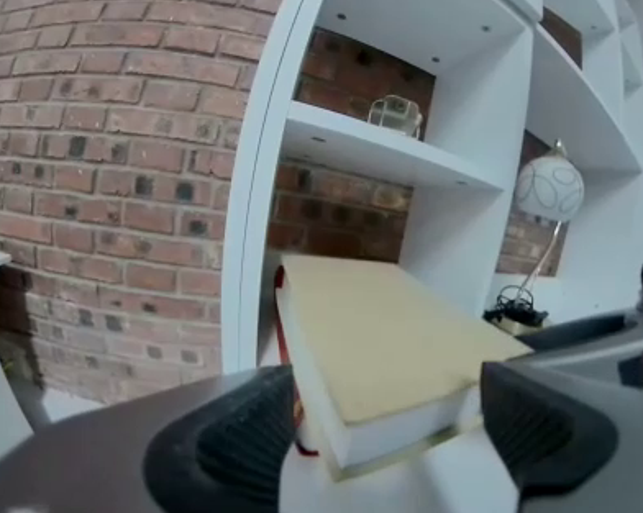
In terms of distance to the camera, which is greater: the spot at [558, 81] or the spot at [153, 261]?
spot at [153, 261]
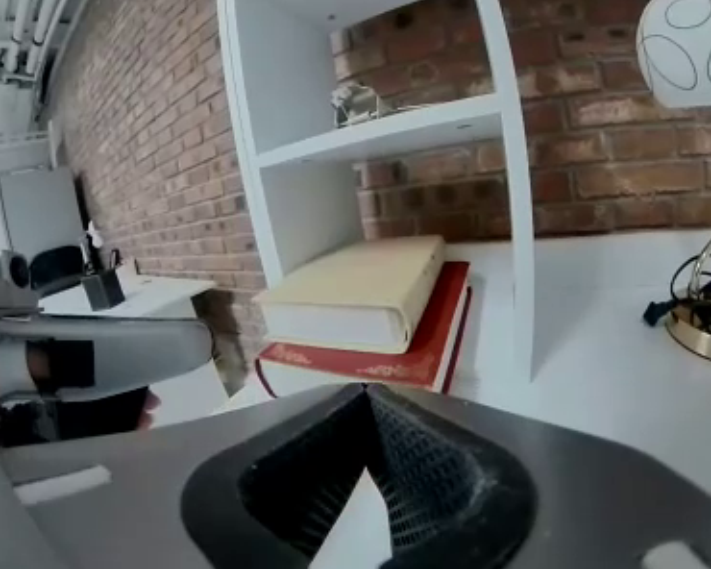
In terms of distance to the camera, which is greater: the cream book at [358, 289] or the white shelf at [514, 183]?
cream book
